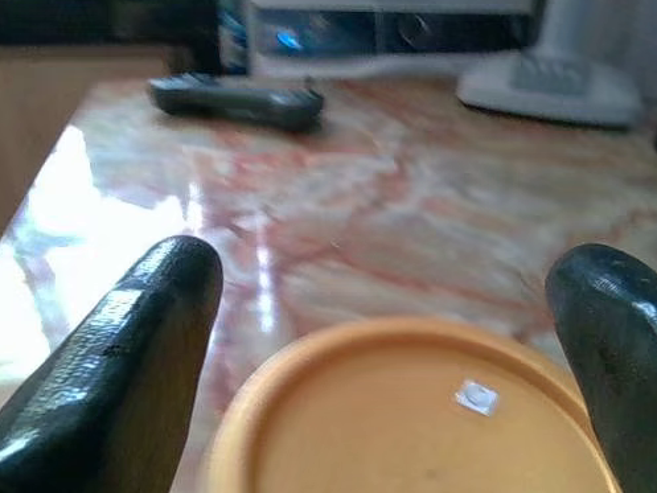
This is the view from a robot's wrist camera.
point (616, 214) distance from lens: 44 cm
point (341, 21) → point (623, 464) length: 98 cm
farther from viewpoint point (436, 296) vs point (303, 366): point (436, 296)
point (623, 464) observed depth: 8 cm
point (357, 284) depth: 34 cm
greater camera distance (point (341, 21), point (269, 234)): point (341, 21)
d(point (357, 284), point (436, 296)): 5 cm
